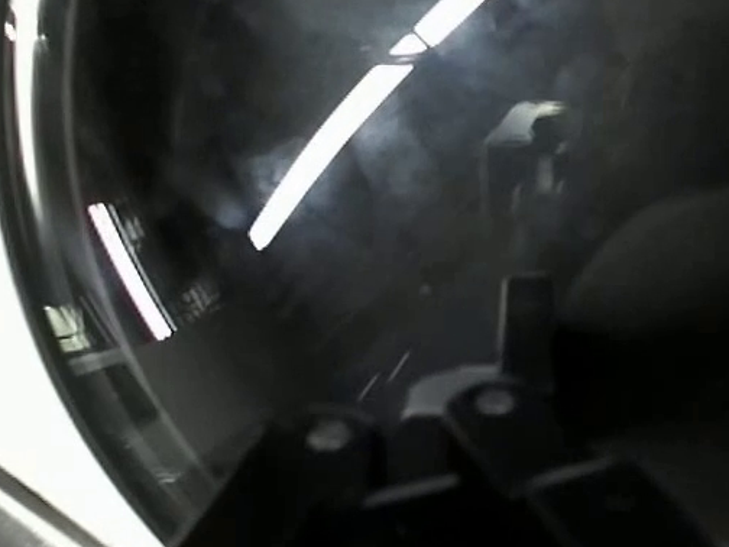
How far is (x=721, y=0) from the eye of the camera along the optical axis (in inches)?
8.73

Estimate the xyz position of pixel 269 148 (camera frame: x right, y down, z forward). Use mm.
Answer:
(-21, -28, 245)

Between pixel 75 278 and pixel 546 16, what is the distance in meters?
0.117

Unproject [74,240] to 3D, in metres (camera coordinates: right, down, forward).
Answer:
(-0.060, -0.007, 0.240)

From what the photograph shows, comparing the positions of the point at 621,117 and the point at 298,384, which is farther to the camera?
the point at 298,384

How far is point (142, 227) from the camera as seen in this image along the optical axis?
24.5 centimetres

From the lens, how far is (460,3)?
231 mm

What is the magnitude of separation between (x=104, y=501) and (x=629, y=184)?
19.1 cm

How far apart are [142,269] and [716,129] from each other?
13.2 cm

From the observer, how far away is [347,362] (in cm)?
26.0

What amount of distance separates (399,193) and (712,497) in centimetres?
11.9

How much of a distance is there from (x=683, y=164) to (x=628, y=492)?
15.0 centimetres

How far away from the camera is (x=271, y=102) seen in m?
0.242

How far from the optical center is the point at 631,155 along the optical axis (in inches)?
9.19

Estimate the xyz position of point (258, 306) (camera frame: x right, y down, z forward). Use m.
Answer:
(-0.024, 0.007, 0.255)

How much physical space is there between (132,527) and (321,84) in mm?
166

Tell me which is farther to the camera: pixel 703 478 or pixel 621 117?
pixel 621 117

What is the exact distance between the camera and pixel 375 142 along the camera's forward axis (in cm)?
24.4

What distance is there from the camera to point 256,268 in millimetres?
253

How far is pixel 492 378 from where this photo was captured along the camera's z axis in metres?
0.127

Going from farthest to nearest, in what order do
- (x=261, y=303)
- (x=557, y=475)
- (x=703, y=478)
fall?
(x=261, y=303)
(x=703, y=478)
(x=557, y=475)

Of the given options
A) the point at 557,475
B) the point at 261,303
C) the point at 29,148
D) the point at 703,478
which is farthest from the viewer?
the point at 261,303
